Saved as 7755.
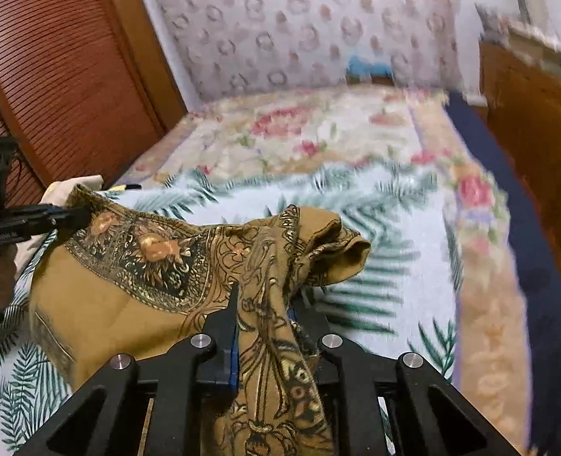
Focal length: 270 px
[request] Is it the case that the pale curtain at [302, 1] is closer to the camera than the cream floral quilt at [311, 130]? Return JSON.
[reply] {"result": false}
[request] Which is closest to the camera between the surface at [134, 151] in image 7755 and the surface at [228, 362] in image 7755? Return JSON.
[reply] {"result": "surface at [228, 362] in image 7755"}
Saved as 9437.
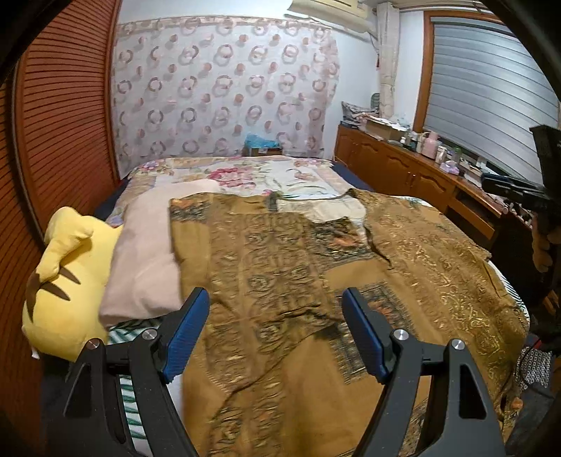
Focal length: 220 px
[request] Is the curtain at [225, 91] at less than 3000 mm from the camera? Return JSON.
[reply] {"result": true}
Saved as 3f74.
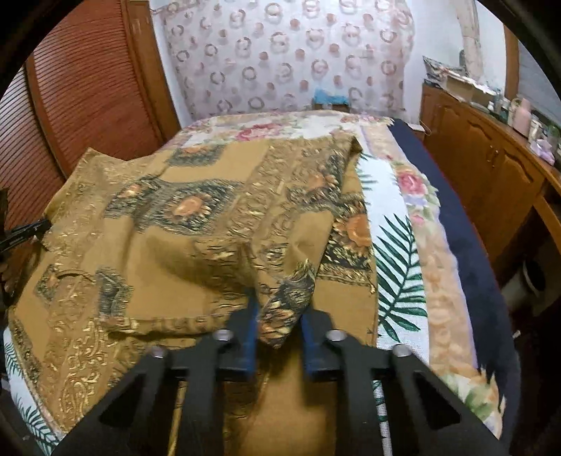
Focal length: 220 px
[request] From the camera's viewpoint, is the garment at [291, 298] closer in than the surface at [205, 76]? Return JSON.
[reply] {"result": true}
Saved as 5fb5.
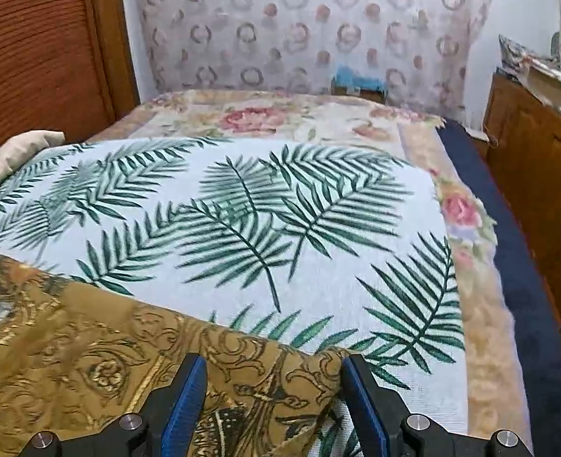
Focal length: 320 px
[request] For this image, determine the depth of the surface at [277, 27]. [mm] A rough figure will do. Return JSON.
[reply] {"result_mm": 1691}
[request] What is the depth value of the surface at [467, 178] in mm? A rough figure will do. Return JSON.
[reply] {"result_mm": 791}
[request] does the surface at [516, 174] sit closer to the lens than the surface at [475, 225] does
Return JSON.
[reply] {"result": false}
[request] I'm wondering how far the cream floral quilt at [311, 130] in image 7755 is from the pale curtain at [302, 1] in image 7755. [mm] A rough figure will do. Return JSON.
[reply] {"result_mm": 1181}
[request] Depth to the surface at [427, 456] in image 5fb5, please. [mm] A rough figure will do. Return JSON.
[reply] {"result_mm": 55}
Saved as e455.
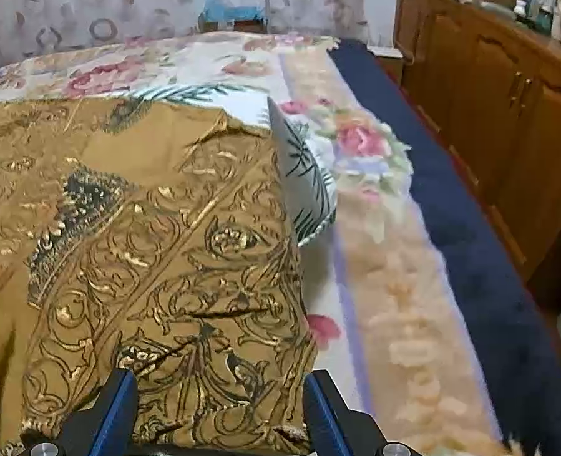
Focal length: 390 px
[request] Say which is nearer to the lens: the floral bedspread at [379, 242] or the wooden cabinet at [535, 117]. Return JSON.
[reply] {"result": "floral bedspread"}
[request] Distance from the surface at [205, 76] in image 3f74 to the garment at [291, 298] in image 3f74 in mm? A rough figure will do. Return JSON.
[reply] {"result_mm": 2250}
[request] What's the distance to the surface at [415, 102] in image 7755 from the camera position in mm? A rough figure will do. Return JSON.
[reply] {"result_mm": 1017}
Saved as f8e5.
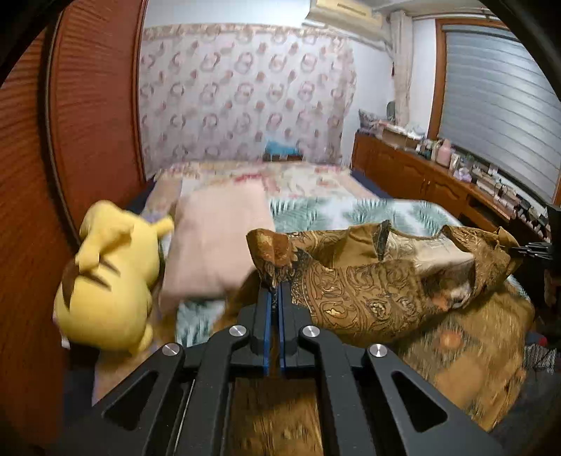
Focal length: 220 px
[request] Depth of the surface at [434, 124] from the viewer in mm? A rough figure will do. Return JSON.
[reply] {"result_mm": 1462}
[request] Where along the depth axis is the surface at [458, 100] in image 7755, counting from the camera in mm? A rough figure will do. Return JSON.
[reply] {"result_mm": 989}
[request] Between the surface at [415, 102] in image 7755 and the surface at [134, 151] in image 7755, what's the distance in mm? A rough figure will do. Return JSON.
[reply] {"result_mm": 1350}
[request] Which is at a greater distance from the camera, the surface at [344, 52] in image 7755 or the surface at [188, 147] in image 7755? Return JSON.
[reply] {"result": "surface at [344, 52] in image 7755"}
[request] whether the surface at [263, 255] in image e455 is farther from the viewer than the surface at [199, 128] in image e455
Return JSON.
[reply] {"result": false}
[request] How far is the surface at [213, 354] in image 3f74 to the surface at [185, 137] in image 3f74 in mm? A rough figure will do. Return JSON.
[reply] {"result_mm": 1357}
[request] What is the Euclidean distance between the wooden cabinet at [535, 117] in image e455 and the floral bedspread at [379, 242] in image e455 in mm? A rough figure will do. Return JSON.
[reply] {"result_mm": 957}
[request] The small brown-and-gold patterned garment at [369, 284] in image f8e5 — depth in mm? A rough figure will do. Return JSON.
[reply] {"result_mm": 143}
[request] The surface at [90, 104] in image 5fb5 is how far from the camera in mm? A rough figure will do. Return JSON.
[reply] {"result_mm": 1096}
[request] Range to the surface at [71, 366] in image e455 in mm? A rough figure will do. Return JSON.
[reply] {"result_mm": 96}
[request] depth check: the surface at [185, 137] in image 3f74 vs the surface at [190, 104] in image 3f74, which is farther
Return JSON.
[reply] {"result": "surface at [190, 104] in image 3f74"}
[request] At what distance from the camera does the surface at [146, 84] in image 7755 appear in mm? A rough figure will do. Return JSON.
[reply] {"result_mm": 1090}
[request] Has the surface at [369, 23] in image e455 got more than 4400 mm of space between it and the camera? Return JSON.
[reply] {"result": false}
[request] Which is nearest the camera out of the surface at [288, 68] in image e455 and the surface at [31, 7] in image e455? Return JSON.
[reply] {"result": "surface at [288, 68] in image e455"}
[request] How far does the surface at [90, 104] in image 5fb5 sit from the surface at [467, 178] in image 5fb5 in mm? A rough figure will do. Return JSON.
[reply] {"result_mm": 1403}
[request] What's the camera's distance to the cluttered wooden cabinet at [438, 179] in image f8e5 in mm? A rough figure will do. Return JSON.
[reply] {"result_mm": 1246}
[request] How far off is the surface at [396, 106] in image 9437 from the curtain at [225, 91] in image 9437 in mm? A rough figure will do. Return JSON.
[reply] {"result_mm": 1702}
